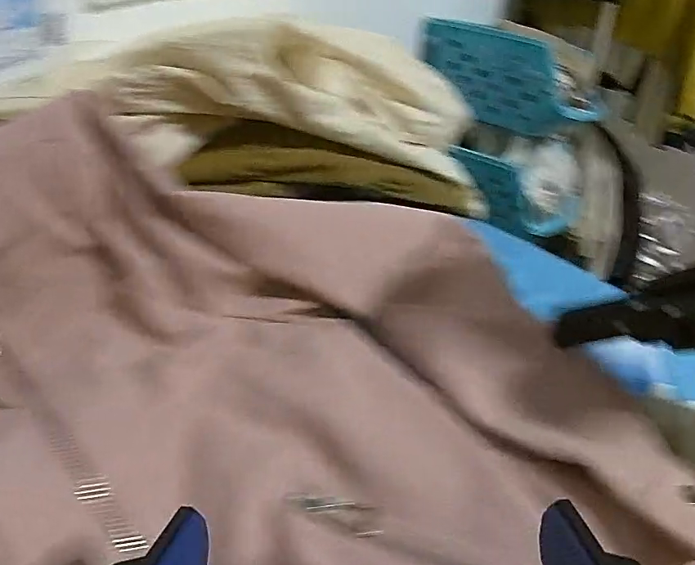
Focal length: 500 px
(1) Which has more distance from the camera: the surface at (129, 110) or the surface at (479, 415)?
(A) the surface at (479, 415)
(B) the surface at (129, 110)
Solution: B
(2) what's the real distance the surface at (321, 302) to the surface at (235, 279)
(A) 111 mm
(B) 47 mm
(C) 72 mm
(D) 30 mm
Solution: B
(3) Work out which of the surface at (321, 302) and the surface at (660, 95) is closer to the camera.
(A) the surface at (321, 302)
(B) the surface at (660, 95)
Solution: A
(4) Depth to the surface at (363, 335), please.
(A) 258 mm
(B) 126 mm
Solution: A
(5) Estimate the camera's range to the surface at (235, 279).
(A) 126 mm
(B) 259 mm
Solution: B
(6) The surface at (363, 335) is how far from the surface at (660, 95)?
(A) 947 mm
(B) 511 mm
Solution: A
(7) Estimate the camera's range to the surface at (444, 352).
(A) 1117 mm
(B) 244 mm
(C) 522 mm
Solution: B
